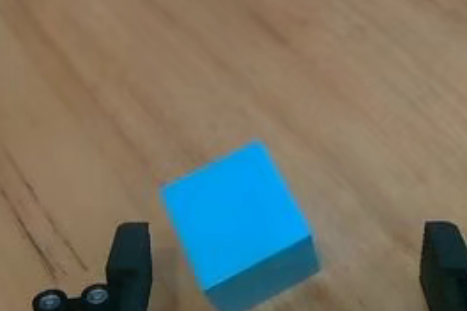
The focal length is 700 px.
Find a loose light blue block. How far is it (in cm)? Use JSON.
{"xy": [239, 225], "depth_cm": 17.2}
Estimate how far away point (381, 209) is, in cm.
20.0
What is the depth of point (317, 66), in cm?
23.0
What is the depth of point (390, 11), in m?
0.24
